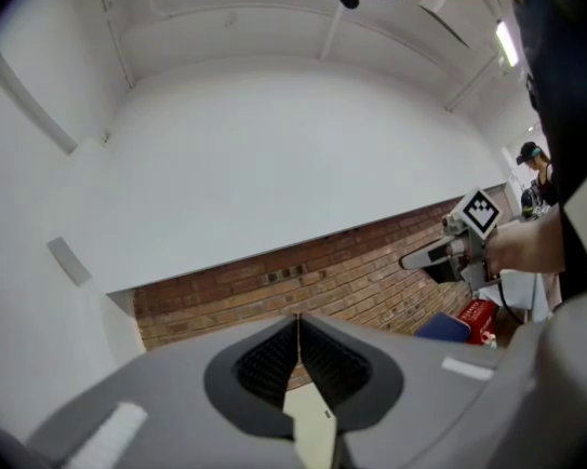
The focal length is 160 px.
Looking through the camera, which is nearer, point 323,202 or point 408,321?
point 323,202

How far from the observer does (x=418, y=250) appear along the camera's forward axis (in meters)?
0.239

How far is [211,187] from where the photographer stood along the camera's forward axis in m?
0.630

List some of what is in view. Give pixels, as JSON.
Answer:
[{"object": "folder", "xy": [312, 438]}]

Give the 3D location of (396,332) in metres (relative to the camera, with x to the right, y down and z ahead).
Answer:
(0.592, 0.563, 0.757)

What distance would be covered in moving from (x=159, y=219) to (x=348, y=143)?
1.004m

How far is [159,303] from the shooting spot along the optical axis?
23.94 inches

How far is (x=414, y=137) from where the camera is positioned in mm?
982

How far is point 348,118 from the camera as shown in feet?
2.848

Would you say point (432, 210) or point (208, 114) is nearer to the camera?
point (208, 114)

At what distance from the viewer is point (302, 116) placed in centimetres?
80.1

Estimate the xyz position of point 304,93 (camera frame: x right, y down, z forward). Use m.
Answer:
(0.070, -0.913, 0.856)

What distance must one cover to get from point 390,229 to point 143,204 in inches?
52.00

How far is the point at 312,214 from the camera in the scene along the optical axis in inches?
26.78

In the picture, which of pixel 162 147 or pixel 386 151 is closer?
pixel 162 147

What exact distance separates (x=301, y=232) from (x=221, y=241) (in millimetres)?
316

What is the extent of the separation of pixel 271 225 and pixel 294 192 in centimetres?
17.6

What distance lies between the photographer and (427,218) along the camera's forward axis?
1.016 m
